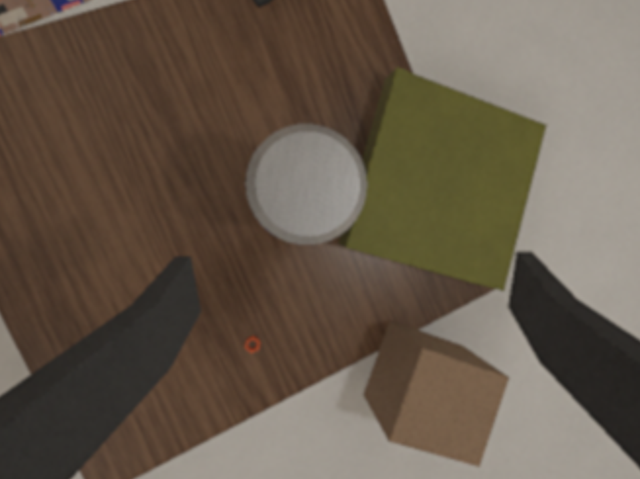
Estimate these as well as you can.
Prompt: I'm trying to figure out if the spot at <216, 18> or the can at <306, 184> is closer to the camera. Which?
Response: the can at <306, 184>

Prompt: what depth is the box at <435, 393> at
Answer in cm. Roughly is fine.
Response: 27 centimeters

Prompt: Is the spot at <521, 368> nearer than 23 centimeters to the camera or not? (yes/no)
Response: no

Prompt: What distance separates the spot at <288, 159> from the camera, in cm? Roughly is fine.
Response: 18 centimeters

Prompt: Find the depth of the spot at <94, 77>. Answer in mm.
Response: 288 millimeters

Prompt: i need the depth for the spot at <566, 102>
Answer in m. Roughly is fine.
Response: 0.34 meters

